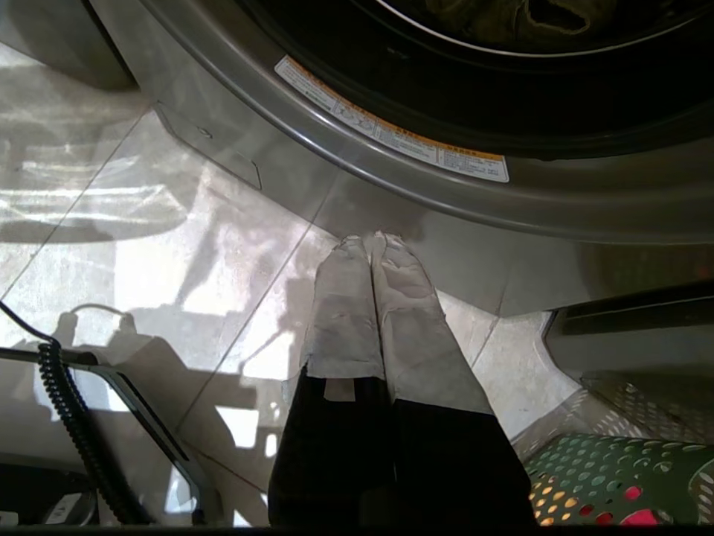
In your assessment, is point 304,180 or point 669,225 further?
point 304,180

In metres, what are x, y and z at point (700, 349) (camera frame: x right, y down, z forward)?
(0.336, 0.080, 0.483)

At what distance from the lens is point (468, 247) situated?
0.549 metres

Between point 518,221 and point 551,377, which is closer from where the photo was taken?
point 518,221

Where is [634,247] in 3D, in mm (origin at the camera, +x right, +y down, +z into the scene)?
(215, -16, 382)

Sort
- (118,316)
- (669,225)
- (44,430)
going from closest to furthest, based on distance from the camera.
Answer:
(669,225)
(44,430)
(118,316)

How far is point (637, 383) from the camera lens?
63.1cm

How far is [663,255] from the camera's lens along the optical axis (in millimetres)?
377

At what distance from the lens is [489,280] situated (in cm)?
62.6

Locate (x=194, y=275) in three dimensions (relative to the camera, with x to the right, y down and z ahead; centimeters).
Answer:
(-25.4, 1.0, 72.6)

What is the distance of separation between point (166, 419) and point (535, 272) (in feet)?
1.791

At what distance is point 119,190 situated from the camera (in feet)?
2.404

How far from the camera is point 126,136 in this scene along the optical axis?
0.748m

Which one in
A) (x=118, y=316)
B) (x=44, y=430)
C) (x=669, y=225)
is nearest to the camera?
(x=669, y=225)

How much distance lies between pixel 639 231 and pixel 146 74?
1.758 ft

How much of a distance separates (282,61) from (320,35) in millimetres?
49

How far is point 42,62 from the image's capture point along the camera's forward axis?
0.751 meters

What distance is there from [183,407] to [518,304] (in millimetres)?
504

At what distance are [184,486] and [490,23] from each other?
556 mm

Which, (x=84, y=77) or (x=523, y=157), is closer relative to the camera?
(x=523, y=157)

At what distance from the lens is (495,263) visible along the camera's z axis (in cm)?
56.0

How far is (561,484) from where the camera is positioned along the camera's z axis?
0.582 meters

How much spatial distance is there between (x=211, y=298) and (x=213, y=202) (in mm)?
153
